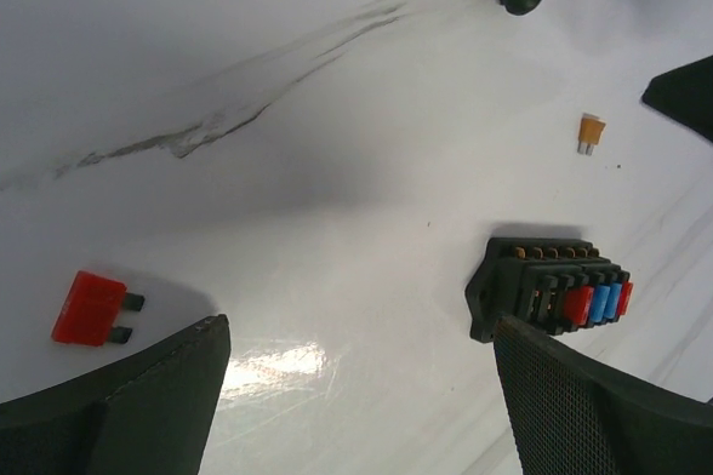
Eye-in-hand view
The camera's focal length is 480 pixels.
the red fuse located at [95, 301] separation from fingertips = 2.7 inches
